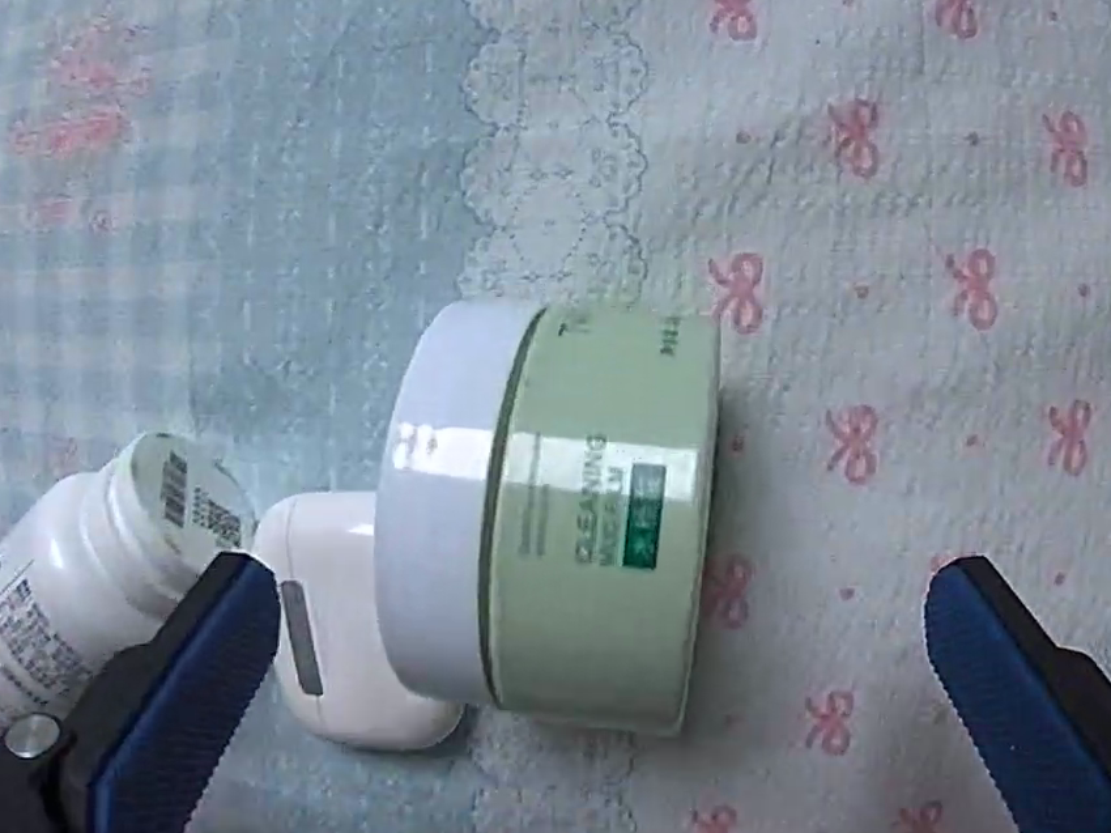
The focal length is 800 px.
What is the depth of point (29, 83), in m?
0.179
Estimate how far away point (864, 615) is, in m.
0.153
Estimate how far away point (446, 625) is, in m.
0.101
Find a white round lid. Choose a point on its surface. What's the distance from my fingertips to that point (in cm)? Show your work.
Where the fingertips would meet: at (602, 560), depth ≈ 12.9 cm
White round lid: at (452, 395), depth ≈ 10.9 cm
Ahead = object depth - fingertip depth = 10.9 - 12.9 = -2.0 cm
Right of the fingertips ≈ -2.1 cm
Down from the fingertips ≈ -2.9 cm
Straight-line distance = √(ahead² + right² + down²) = √((-2.0)² + (-2.1)² + (-2.9)²) = 4.1 cm
